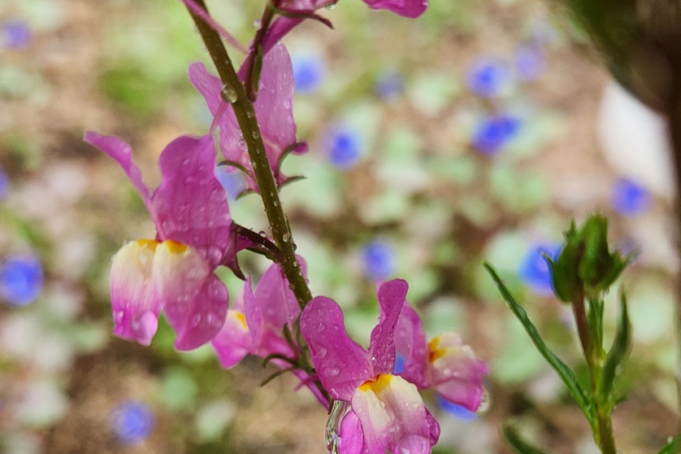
If I'm looking through this camera, how far away is the flower petal at pixel (x=193, y=198)? Tell me briefly. Close to 0.091 meters.
Find the depth of the pink flower at pixel (x=173, y=247). Tell me briefly. About 0.093 meters from the camera.
How far off is point (x=186, y=259) from point (x=195, y=198)? Tell me briefly. Just about 0.006 meters.
does the camera sit more than 0.04 meters from the narrow green leaf at pixel (x=544, y=347)
Yes or no? yes
